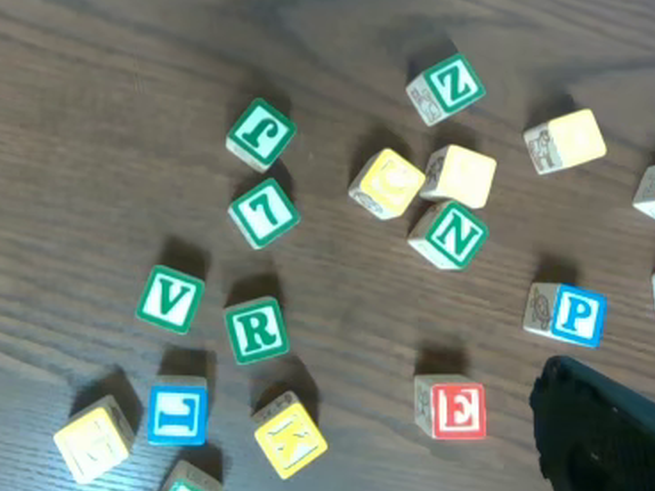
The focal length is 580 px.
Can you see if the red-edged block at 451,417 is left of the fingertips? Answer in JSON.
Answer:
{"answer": false}
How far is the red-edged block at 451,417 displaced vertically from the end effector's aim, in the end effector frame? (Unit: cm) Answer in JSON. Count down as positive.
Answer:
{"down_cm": 18}
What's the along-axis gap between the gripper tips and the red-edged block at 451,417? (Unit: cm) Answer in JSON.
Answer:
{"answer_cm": 16}
